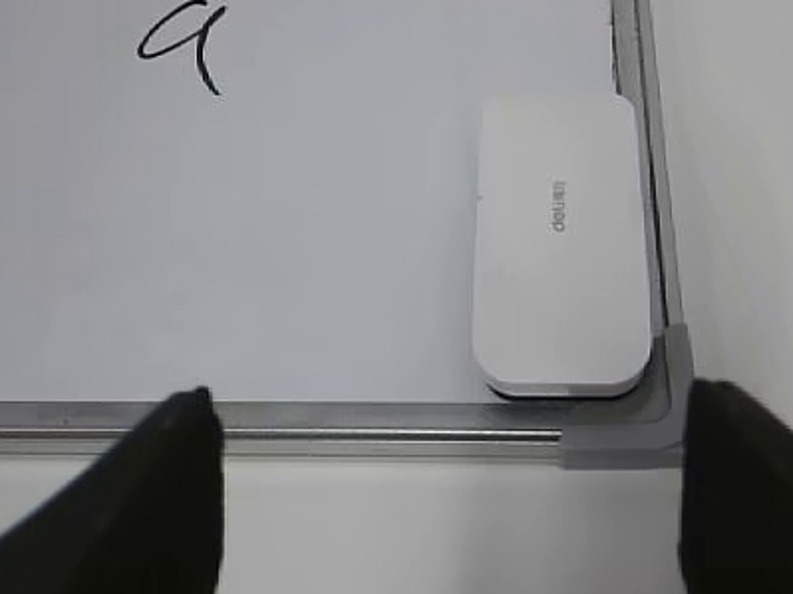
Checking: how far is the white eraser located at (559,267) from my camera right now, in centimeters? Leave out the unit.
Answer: 34.1
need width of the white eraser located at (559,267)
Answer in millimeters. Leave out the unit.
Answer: 60
